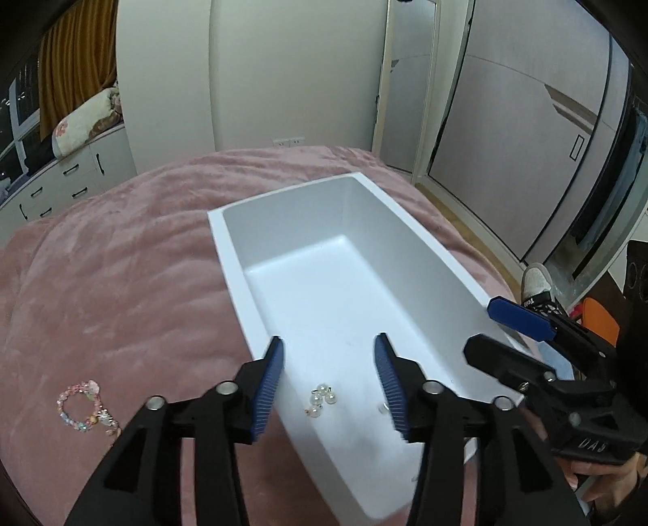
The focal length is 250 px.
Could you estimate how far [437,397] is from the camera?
0.227 feet

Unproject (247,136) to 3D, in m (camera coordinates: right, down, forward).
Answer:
(-0.376, -0.677, 0.999)

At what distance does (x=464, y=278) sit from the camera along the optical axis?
185 mm

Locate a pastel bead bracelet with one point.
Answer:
[80, 407]

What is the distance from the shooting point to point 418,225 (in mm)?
223

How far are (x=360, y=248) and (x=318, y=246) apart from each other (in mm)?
56

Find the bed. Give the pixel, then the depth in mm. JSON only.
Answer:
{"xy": [121, 262], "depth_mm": 282}

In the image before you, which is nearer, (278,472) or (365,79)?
(278,472)

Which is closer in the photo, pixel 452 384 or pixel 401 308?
pixel 452 384

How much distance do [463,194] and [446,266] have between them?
59.72 inches

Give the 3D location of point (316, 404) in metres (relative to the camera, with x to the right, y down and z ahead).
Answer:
(-0.009, 0.118, 0.211)

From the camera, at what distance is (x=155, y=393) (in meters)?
0.193

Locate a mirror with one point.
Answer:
[405, 81]

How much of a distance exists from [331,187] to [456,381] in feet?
0.841

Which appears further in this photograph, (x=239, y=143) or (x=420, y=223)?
(x=239, y=143)

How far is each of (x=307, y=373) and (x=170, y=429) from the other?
180 mm

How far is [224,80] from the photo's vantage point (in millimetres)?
735

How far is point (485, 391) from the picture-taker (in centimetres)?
18.2

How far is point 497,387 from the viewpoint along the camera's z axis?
16.8 cm

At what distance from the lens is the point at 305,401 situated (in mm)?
212

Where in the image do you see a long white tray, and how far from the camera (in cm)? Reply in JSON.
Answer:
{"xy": [227, 250], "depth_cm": 19.5}
